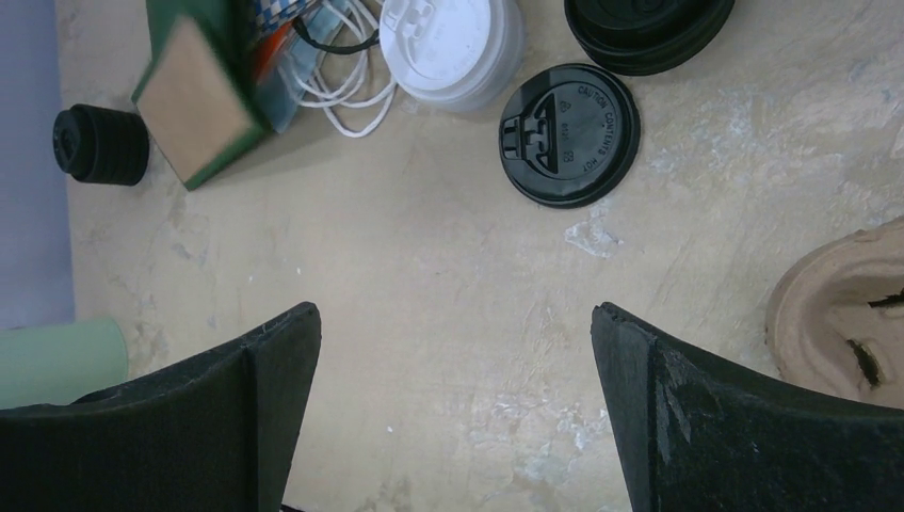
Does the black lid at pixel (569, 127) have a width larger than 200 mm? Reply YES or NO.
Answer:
NO.
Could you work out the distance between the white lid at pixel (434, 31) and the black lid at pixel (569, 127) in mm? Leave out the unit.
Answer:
106
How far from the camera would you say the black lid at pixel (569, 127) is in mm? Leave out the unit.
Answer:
282
